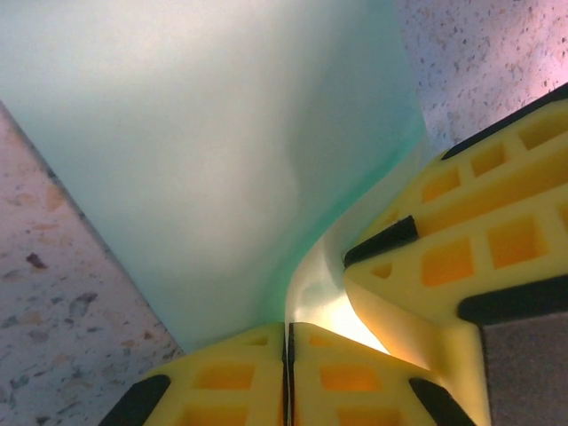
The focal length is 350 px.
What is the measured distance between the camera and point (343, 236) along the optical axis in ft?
0.328

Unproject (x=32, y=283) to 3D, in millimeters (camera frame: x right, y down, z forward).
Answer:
(-48, 13, 65)

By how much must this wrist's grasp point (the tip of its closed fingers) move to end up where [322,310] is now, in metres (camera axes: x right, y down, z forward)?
(0.010, -0.006, 0.006)

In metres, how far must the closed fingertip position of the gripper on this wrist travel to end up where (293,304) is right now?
0.009

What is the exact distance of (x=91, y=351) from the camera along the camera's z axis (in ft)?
0.234

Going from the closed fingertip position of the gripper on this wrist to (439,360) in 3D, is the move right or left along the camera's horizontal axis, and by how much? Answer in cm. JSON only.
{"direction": "right", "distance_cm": 2.5}

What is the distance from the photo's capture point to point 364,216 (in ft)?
0.339

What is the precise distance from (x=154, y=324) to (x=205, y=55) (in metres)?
0.060

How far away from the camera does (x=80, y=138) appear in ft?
0.213

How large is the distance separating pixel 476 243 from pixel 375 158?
4.7 centimetres

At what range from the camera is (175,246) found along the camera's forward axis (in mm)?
77

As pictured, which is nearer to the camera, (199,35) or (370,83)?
(199,35)

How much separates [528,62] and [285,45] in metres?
0.110

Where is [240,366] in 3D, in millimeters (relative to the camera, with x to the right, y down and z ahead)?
(-9, 31, 69)

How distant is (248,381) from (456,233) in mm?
50

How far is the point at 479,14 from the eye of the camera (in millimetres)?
116

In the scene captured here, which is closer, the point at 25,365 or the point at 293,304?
the point at 25,365

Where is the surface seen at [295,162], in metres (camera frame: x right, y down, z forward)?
(0.003, -0.013, 0.089)

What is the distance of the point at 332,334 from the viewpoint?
0.263 feet

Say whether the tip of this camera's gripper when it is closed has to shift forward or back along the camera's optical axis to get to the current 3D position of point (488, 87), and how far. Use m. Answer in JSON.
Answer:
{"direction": "forward", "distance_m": 0.031}

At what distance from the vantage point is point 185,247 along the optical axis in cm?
7.8

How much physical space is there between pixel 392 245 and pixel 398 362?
2.5 cm

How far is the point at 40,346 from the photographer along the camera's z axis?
6.7 centimetres

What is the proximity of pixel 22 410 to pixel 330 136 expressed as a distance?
0.091 m
